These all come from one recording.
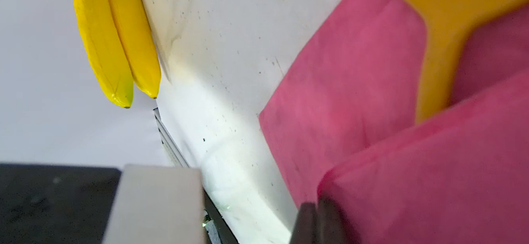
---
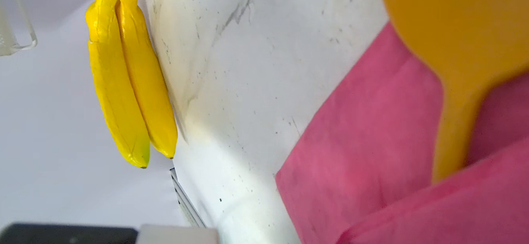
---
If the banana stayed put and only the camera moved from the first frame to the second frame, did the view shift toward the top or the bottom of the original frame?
The top.
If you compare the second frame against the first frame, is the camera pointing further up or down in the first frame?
Down.
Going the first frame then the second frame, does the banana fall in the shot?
Yes.
